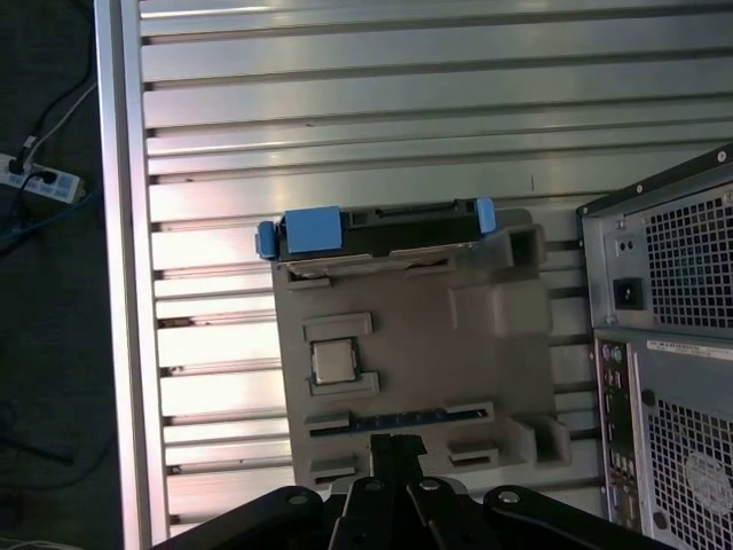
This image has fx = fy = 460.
Input: Is pixel (320,244) more in the foreground than pixel (162,314)? Answer yes or no.
Output: Yes.
Input: Pixel (441,20) — depth?
Output: About 15.3 inches.
Input: Answer this for the image: pixel (451,22) closer to the camera than pixel (31,290)? Answer yes or no.
Output: Yes.
Input: Checking: how far is pixel (162,314) from pixel (451,22)?
Output: About 13.7 inches.
Input: How far into the scene is the grey holder at (402,332), counting from the camera?
Output: About 14.4 inches.
Input: How far does the camera sit from pixel (616,62)?
Output: About 15.4 inches.
Input: From where this photo was taken, how far away is pixel (213,385)?
Output: About 14.6 inches.
